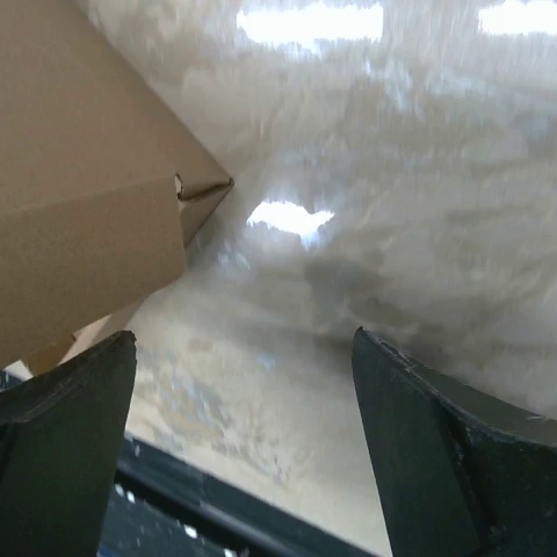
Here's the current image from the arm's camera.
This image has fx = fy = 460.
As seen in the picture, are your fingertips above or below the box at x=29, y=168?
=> below
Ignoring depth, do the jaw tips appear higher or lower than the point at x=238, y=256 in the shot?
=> lower
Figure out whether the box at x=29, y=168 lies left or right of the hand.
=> left
